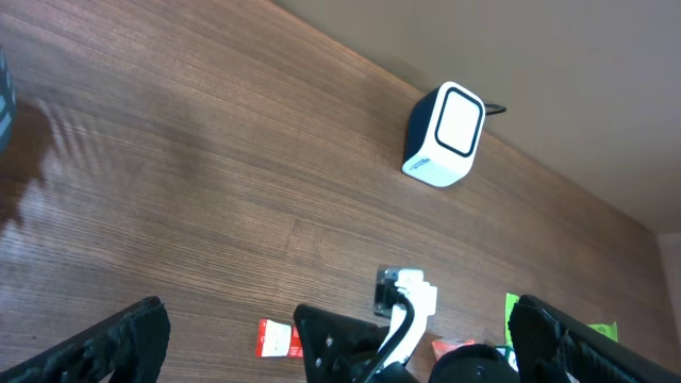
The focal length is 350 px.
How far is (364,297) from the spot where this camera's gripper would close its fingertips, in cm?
32.8

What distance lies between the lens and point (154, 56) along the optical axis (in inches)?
14.50

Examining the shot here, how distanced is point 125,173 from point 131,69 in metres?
0.11

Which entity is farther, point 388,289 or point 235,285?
point 235,285

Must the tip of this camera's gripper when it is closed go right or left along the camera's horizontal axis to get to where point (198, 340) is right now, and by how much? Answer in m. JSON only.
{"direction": "left", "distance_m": 0.129}

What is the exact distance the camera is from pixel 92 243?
294mm

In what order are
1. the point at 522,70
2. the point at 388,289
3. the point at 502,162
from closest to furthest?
the point at 388,289
the point at 522,70
the point at 502,162

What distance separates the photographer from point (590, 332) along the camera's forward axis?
0.07 meters

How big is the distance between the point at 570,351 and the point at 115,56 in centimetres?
42.8

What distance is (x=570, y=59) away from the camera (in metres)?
0.47

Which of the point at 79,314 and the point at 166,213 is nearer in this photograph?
the point at 79,314

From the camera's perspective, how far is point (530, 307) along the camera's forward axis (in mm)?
86

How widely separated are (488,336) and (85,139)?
0.54m

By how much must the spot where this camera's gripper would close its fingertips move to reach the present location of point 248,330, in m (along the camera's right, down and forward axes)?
(-0.089, 0.101, 0.240)

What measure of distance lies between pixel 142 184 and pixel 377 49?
0.37 meters

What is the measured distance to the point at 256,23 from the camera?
0.45 metres

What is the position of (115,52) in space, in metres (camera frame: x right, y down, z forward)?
(-0.230, -0.143, 0.349)

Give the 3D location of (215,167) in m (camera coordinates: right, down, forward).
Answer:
(-0.133, -0.027, 0.366)

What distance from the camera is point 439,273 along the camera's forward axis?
1.567 ft

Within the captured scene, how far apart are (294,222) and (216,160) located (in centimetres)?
10.8

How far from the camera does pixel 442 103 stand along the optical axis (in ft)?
1.50

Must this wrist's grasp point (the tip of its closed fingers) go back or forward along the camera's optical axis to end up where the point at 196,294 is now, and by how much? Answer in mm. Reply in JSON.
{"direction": "forward", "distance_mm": 228}

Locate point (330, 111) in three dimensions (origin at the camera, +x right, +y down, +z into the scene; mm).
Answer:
(-14, -110, 465)

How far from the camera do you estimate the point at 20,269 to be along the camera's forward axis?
0.876 ft

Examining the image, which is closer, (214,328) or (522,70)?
(214,328)

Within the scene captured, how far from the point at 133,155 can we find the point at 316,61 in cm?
26.7

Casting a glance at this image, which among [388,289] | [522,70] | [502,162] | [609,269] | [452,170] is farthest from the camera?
[609,269]
